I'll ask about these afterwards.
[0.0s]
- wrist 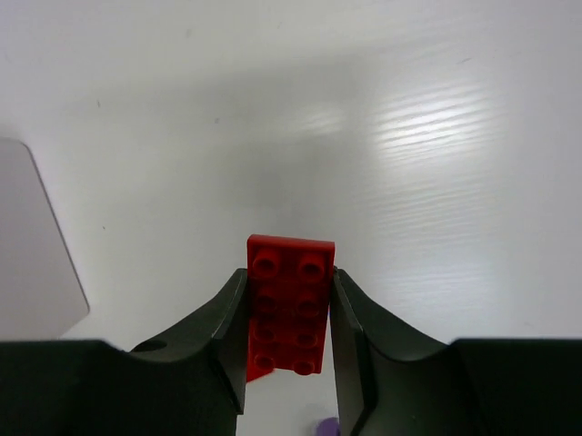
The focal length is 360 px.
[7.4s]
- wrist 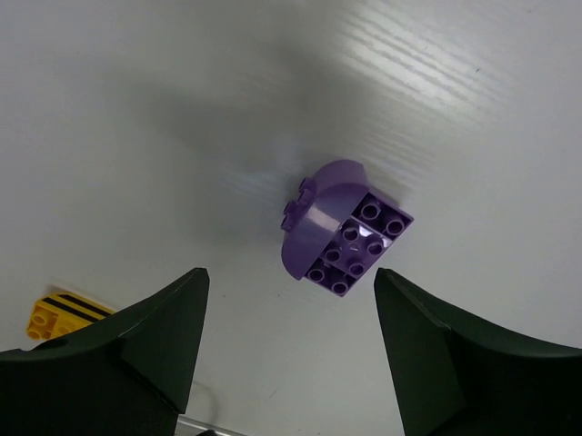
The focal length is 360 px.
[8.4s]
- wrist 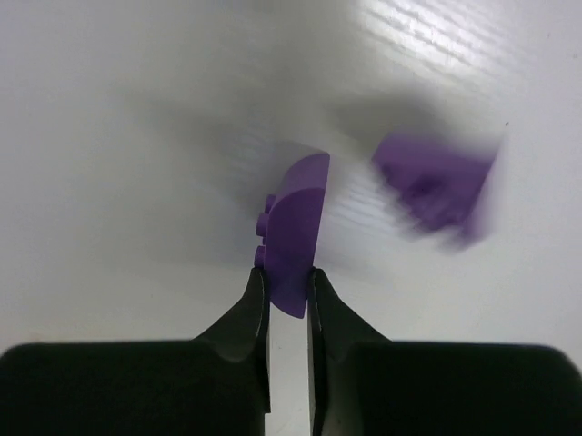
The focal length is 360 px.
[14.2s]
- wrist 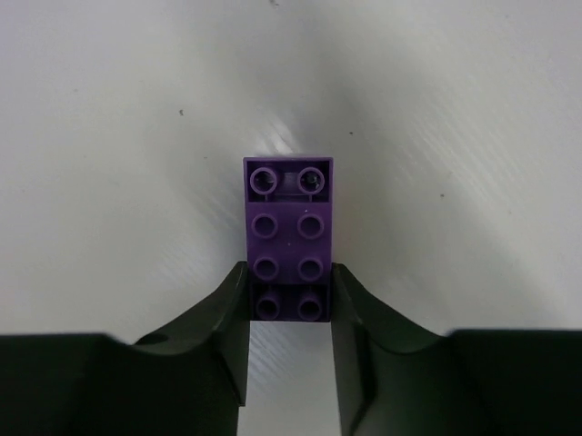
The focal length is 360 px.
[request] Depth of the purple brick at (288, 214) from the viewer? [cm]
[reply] 12.9
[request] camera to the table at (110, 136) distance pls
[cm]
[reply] 14.5
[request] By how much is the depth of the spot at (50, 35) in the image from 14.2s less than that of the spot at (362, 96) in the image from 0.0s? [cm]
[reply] 7.2
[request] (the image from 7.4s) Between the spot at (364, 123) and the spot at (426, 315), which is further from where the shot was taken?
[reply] spot at (364, 123)
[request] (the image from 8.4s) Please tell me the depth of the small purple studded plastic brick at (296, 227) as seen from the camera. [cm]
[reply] 12.7
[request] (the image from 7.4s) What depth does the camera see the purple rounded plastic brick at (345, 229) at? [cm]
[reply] 17.7
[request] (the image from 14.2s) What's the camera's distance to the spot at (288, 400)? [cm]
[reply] 16.5
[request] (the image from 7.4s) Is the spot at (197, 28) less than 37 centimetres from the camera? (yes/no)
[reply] Yes.
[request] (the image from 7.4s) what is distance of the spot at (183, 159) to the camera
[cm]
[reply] 19.2
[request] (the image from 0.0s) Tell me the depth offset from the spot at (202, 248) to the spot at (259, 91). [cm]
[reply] -3.5
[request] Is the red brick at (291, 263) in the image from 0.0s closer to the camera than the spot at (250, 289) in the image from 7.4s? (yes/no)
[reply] Yes.
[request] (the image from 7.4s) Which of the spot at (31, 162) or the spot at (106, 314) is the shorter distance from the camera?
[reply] spot at (31, 162)
